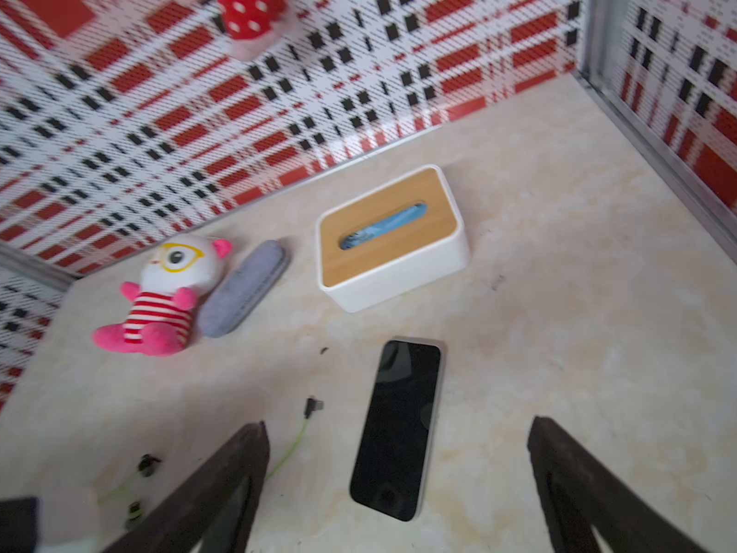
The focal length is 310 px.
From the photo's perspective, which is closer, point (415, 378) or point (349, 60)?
point (415, 378)

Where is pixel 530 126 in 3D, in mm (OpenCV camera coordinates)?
(245, -209, 441)

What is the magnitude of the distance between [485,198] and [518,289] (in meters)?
0.138

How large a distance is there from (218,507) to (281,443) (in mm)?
318

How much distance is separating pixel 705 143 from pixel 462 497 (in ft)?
1.470

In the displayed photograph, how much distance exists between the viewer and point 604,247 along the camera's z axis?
12.30 inches

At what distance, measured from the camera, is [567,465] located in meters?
0.073

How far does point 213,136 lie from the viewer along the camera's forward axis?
0.588 meters

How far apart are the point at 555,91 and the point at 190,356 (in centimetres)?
68.1

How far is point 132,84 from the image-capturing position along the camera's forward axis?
20.20 inches

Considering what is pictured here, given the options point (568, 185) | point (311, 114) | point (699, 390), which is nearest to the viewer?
point (699, 390)

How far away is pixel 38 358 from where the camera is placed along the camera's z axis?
2.255 ft

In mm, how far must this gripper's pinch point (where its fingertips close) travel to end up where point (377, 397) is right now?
247

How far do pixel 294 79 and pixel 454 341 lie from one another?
18.27 inches

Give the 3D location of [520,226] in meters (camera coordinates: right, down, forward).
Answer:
(0.190, -0.058, 0.367)

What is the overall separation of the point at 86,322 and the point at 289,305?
508 mm

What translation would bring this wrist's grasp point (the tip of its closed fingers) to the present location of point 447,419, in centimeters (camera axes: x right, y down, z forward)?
(7.0, 8.1, 20.3)

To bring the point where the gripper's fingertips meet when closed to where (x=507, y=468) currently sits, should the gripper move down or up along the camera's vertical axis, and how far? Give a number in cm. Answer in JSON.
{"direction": "down", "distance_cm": 10.5}

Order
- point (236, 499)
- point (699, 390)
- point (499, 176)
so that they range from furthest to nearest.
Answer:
1. point (499, 176)
2. point (699, 390)
3. point (236, 499)

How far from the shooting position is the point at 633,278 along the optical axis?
0.286 meters

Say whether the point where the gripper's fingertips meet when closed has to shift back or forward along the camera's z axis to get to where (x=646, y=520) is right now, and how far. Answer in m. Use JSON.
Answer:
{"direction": "back", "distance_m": 0.040}

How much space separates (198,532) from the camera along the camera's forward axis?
0.230ft

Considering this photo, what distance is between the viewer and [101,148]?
595mm

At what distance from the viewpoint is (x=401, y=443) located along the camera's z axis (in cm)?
29.9

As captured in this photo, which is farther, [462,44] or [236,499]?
[462,44]

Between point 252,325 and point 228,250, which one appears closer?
point 252,325

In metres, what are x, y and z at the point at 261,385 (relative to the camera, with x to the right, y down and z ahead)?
(-0.135, 0.131, 0.415)
